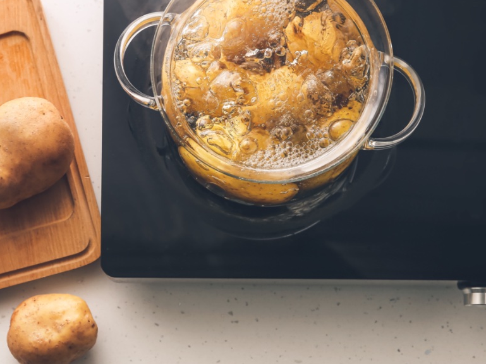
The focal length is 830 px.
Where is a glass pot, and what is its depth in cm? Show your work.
Pixel: (253, 175)
Edges: (116, 43), (419, 117)
Apparent size = √((419 - 116)² + (117 - 43)²) = 312 px
True size ≈ 26.2 cm
Distance = focal length · true size / apparent size = 830 · 26.2 / 312 = 69.7 cm
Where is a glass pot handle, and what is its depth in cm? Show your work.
Pixel: (123, 49)
Edges: (132, 99), (136, 19)
Apparent size = √((136 - 132)² + (99 - 19)²) = 80 px
True size ≈ 6.9 cm
Distance = focal length · true size / apparent size = 830 · 6.9 / 80 = 71.6 cm
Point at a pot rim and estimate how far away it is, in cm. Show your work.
Pixel: (334, 150)
Edges: (157, 102), (391, 84)
Apparent size = √((391 - 157)² + (102 - 84)²) = 235 px
True size ≈ 19.0 cm
Distance = focal length · true size / apparent size = 830 · 19.0 / 235 = 67.1 cm
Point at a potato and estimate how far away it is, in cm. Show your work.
Pixel: (236, 183)
Edges: (180, 156), (289, 200)
Apparent size = √((289 - 180)² + (200 - 156)²) = 118 px
True size ≈ 10.2 cm
Distance = focal length · true size / apparent size = 830 · 10.2 / 118 = 71.7 cm
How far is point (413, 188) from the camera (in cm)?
74.0
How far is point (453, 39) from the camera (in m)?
0.744
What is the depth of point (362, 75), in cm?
67.5
